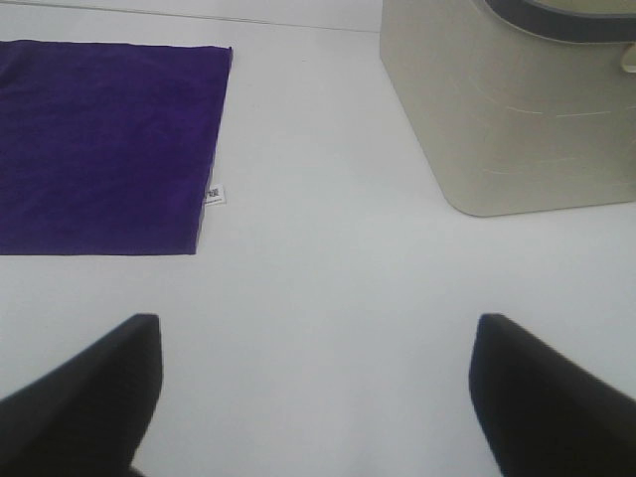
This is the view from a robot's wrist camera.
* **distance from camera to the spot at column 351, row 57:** 646 mm
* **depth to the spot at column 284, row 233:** 464 mm
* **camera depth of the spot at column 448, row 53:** 429 mm
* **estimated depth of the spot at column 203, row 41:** 665 mm
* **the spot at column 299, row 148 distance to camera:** 535 mm
